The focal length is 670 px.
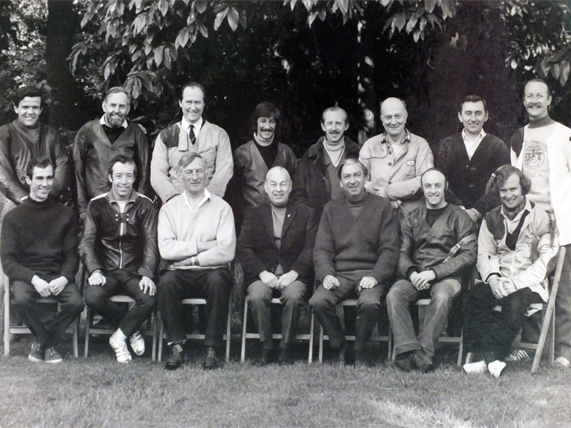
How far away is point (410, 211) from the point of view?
16.5ft

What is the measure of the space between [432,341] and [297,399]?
116cm

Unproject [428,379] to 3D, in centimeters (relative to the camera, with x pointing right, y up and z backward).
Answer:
(93, -108, -439)

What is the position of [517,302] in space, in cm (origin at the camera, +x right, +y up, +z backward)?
(160, -61, -464)

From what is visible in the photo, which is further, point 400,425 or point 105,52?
point 105,52

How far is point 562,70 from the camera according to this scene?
5.23m

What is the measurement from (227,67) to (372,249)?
7.42 ft

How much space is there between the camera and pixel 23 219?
4.96 metres

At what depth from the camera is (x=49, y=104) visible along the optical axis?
19.9 ft

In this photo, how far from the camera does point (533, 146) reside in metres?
5.11

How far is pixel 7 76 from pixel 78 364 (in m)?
2.75

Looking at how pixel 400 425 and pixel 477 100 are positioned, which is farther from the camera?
pixel 477 100

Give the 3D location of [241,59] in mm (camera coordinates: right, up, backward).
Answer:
(-406, 1410, -6109)

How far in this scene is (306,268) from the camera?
5.03 meters

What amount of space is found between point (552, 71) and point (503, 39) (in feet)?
2.71

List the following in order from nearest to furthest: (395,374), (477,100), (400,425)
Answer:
(400,425)
(395,374)
(477,100)

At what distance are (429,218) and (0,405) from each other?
312 centimetres

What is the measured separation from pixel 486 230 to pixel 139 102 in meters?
3.20

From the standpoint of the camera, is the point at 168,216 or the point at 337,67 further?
the point at 337,67

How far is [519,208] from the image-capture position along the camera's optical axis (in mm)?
4821

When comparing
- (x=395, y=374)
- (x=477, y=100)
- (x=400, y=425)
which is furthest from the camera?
(x=477, y=100)

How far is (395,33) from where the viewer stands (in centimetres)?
600

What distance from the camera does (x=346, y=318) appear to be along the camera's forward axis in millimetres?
5235
